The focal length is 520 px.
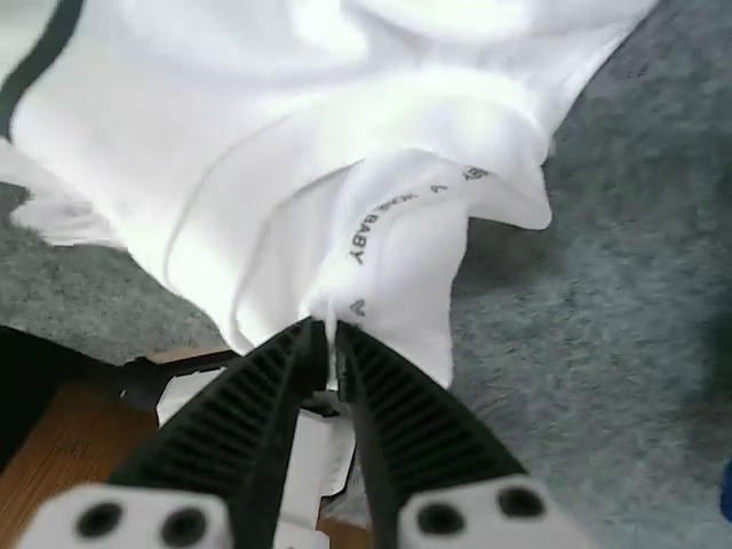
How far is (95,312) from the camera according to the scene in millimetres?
233

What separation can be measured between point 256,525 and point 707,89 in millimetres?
152

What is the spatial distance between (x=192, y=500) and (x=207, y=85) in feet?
0.39

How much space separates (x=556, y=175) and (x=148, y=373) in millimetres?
208

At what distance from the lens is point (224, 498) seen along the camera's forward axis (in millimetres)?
79

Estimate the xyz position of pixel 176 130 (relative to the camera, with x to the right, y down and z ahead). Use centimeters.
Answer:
(-5.7, -4.2, 16.2)

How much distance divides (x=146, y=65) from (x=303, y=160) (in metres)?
0.05

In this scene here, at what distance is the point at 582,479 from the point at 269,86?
0.26 metres

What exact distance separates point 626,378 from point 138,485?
20.6 centimetres

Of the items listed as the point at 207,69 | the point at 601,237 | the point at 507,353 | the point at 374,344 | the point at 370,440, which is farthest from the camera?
the point at 507,353

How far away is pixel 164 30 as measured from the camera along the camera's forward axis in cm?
14.3

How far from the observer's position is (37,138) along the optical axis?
16.9cm

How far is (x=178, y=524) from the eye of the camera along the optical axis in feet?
0.24

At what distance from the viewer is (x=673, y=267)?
0.592 feet

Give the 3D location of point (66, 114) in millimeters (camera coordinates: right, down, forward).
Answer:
(-91, -47, 162)

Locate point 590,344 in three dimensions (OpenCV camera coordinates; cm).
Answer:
(9.4, 3.1, 21.1)

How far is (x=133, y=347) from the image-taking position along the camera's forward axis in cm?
24.6

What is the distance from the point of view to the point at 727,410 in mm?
229

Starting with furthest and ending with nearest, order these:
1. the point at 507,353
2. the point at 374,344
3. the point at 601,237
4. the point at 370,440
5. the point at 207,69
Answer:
the point at 507,353
the point at 601,237
the point at 207,69
the point at 374,344
the point at 370,440

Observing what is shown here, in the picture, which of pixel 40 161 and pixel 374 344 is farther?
pixel 40 161

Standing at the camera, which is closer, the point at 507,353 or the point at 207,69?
the point at 207,69

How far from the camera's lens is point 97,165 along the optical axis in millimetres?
169

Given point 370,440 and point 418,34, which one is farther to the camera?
point 418,34
